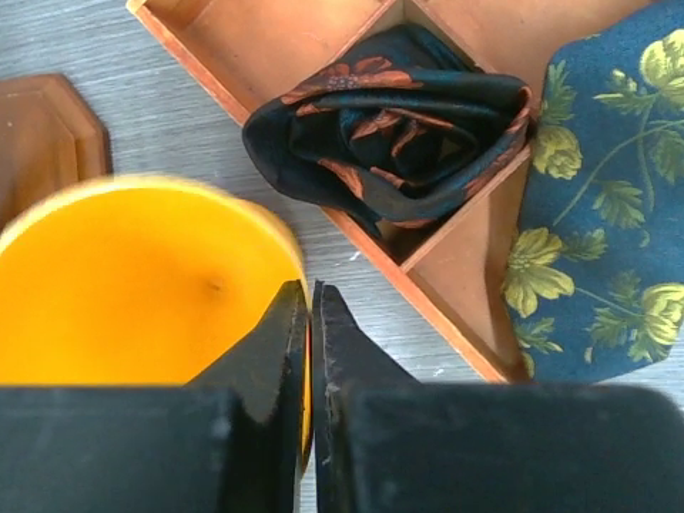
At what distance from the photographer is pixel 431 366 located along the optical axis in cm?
28.6

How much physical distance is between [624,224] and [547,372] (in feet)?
0.223

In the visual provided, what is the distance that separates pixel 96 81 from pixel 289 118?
0.144 metres

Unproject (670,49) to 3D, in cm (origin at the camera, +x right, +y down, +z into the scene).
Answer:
(10.5, -6.7, 17.9)

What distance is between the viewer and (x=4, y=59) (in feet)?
0.994

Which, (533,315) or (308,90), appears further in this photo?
(533,315)

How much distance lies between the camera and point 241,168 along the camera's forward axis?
0.291 metres

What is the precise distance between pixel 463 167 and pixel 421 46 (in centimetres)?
5.8

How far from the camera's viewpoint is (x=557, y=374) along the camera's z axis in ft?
0.771

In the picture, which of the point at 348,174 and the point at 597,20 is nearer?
the point at 348,174

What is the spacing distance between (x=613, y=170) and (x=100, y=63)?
0.259 m

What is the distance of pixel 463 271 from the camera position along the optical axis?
277 millimetres

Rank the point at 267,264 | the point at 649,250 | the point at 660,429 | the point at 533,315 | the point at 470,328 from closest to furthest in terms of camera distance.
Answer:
the point at 660,429, the point at 267,264, the point at 649,250, the point at 533,315, the point at 470,328

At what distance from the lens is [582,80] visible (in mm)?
195

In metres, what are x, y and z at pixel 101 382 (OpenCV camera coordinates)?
(-0.065, 0.034, 0.150)

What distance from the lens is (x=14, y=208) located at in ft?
0.969

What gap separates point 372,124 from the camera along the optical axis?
23.0cm

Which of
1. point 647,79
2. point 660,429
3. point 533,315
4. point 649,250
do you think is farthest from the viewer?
point 533,315

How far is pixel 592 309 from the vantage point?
9.05 inches

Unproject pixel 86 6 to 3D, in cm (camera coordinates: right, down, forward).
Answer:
(-14.1, -13.8, 29.4)

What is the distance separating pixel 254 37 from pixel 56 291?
18.8 cm

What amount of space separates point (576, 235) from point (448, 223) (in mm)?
50

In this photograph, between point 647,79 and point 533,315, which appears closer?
point 647,79
